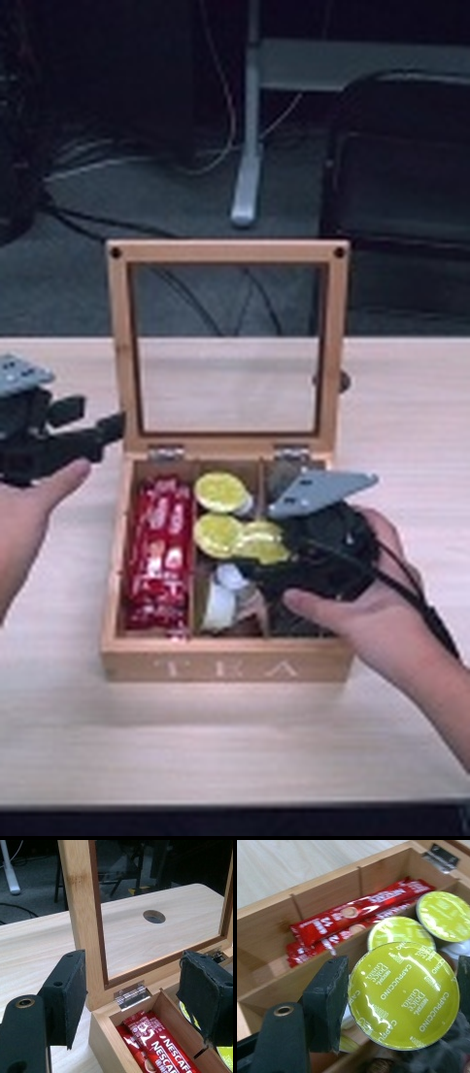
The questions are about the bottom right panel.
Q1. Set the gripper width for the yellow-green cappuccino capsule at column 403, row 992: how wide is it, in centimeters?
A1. 4.9 centimeters

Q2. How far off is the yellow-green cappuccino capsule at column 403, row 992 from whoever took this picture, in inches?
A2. 3.6 inches

